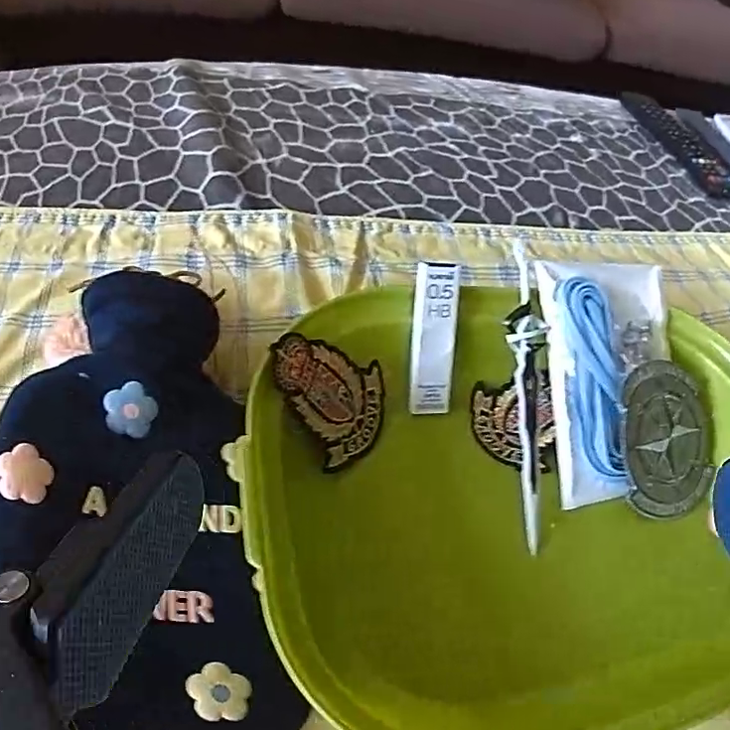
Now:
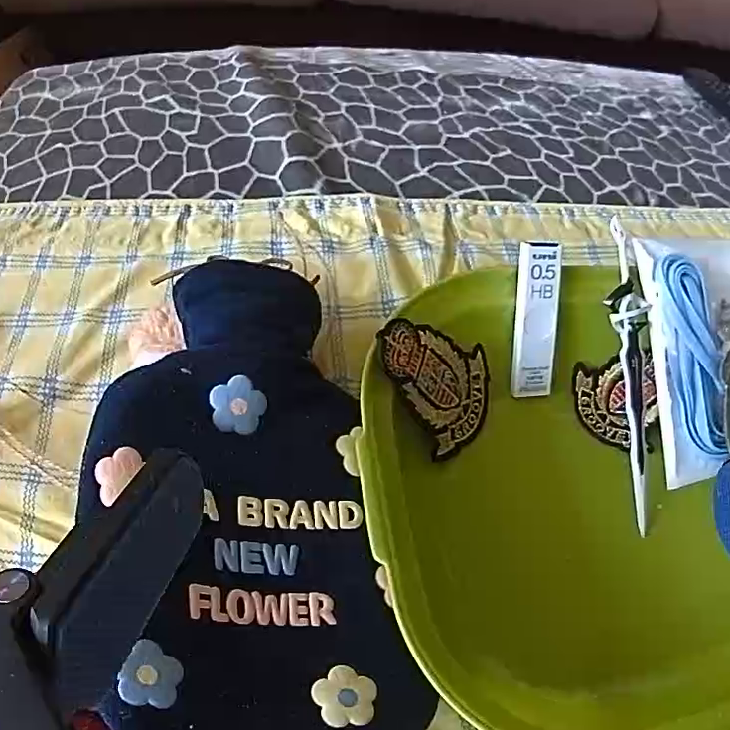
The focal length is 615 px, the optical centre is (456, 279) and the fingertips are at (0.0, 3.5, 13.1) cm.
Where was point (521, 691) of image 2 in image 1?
[401, 701]
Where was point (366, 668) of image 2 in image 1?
[241, 666]
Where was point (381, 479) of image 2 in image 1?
[262, 486]
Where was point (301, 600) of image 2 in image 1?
[181, 597]
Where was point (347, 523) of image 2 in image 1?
[227, 527]
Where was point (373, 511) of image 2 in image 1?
[252, 516]
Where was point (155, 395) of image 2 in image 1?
[53, 397]
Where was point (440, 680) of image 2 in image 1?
[309, 687]
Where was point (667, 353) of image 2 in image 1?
[566, 374]
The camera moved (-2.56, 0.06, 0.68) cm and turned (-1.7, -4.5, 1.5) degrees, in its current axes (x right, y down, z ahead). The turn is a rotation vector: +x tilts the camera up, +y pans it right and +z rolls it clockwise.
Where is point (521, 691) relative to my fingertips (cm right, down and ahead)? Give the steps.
Same point in image 1: (401, 701)
Lens distortion: too large to triangulate
Estimated depth ≈ 18.8 cm
Right of the camera ≈ 2.4 cm
Down from the camera ≈ 15.1 cm
Offset = (right, down, depth) - fingertips = (2.4, 15.1, 18.8) - (0.0, 3.5, 13.1) = (2.4, 11.6, 5.7) cm
Would closing now pinch that exact spot? no
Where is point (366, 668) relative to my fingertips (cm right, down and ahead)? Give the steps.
Same point in image 1: (241, 666)
Lens distortion: too large to triangulate
Estimated depth ≈ 16.2 cm
Right of the camera ≈ -2.8 cm
Down from the camera ≈ 12.1 cm
Offset = (right, down, depth) - fingertips = (-2.8, 12.1, 16.2) - (0.0, 3.5, 13.1) = (-2.8, 8.6, 3.1) cm
Would closing now pinch that exact spot? no
